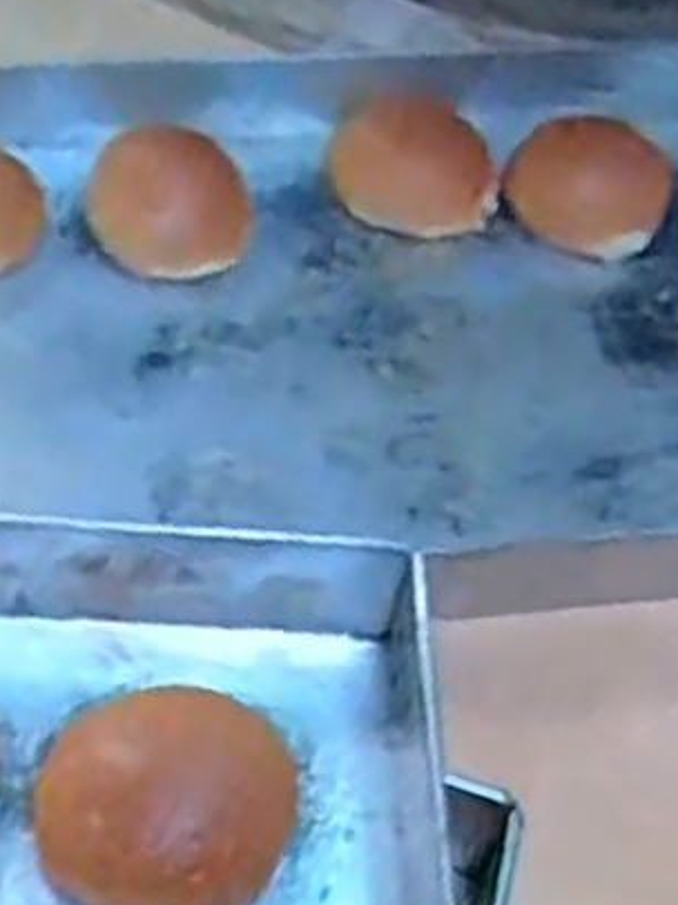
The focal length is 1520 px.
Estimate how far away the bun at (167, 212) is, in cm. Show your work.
Edges: (83, 205), (251, 204)
Physical size: about 10.2 cm
Apparent size = sqrt((251 - 83)^2 + (205 - 204)^2) = 168 px
Distance = focal length * physical size / apparent size = 1520 * 10.2 / 168 = 92.3 cm
